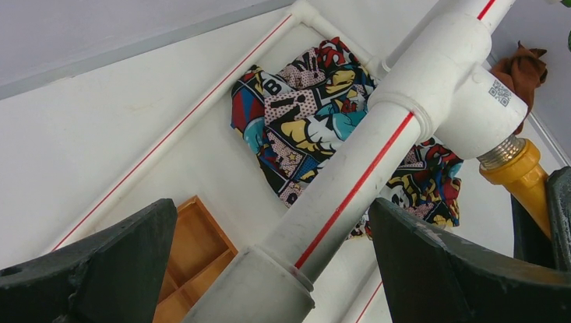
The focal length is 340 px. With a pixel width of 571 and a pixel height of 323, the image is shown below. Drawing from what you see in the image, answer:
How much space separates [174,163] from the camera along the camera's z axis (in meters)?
0.50

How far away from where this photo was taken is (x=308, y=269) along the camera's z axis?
11.6 centimetres

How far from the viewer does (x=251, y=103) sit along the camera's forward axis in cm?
50.8

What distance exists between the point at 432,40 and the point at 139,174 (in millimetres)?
429

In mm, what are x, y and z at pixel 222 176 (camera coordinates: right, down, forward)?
(-96, 23, 511)

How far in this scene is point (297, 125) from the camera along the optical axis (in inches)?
19.27

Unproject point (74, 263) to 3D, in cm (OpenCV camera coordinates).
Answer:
(-5.0, 2.4, 7.7)

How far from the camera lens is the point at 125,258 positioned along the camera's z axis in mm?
97

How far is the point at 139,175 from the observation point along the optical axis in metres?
0.47

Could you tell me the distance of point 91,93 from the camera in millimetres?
505

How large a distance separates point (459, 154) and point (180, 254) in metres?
0.40

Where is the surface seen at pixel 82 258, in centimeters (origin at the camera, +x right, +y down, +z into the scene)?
(-5.0, 2.4, 8.1)

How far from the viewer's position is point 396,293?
11.8 centimetres

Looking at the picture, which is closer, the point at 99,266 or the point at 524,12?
the point at 99,266

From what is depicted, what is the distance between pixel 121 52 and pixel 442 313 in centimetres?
58.3

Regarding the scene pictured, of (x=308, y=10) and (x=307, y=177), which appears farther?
(x=308, y=10)

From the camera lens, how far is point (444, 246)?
0.297 feet

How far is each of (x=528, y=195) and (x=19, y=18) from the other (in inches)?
22.05

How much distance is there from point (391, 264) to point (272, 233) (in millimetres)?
44

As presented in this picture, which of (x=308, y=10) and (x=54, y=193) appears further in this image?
(x=308, y=10)

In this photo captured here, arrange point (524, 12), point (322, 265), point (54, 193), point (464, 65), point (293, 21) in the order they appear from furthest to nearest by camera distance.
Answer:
1. point (524, 12)
2. point (293, 21)
3. point (54, 193)
4. point (464, 65)
5. point (322, 265)

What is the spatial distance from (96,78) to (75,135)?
0.10 metres

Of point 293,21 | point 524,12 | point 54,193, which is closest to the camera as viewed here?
point 54,193
